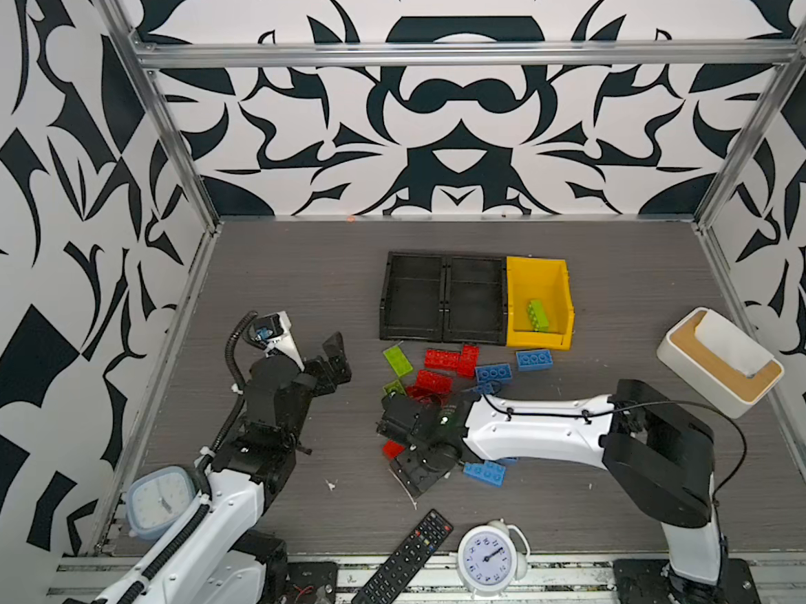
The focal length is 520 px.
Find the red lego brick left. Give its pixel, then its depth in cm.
(440, 359), 98.5 cm
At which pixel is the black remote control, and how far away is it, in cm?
(407, 563), 76.6 cm
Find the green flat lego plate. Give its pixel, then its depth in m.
(394, 356), 0.996 m
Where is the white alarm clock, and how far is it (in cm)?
(491, 558), 75.7 cm
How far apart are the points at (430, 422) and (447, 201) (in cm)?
68.3
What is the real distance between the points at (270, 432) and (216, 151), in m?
0.731
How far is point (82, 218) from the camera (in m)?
0.840
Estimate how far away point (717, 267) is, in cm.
121.9
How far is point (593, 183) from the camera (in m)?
1.227
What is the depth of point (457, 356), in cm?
99.3
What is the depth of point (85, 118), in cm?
86.0
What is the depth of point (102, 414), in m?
0.907
